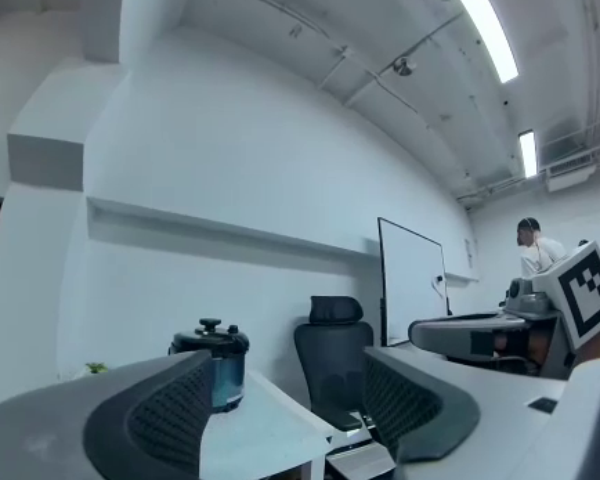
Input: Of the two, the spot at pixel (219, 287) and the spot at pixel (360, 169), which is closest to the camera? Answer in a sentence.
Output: It looks like the spot at pixel (219, 287) is nearer.
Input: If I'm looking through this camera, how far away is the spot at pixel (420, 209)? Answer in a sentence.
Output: That's 229.6 centimetres.
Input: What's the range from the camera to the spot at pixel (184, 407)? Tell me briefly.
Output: 5.9 centimetres or so.
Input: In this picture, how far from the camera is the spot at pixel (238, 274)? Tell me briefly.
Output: About 107.5 centimetres.
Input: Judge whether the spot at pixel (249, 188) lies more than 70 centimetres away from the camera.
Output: yes
